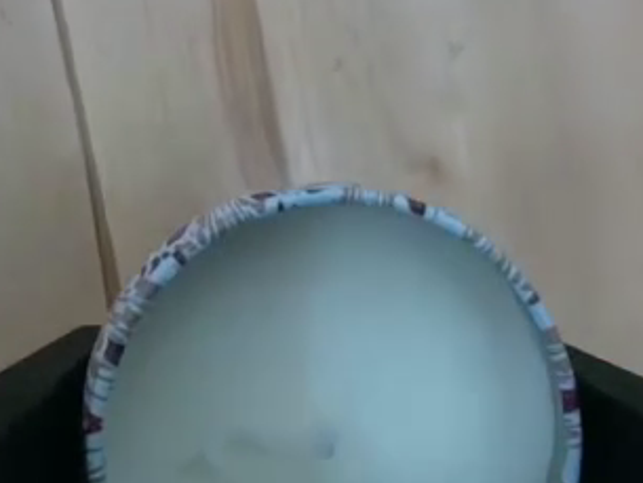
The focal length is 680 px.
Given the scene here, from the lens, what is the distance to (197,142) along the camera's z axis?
154 mm

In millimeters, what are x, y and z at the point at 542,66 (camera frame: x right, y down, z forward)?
(53, -42, 171)

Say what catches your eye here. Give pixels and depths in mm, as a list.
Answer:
- small patterned candle jar [329,412]: 88 mm

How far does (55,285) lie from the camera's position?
5.82 inches

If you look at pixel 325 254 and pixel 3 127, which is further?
pixel 3 127

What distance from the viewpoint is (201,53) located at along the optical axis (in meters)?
0.154

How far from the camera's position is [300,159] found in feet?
0.521

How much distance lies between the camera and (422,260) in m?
0.087

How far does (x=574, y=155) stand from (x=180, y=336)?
4.87 inches

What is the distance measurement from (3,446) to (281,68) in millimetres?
112

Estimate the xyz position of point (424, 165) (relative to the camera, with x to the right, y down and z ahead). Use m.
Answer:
(0.024, -0.018, 0.165)

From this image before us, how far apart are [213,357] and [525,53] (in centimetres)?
12.1

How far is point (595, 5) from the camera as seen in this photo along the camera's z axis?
0.173 m

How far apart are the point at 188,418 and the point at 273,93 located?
93mm

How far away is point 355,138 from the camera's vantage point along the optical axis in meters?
0.161

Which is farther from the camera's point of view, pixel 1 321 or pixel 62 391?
pixel 1 321

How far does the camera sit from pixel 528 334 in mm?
89
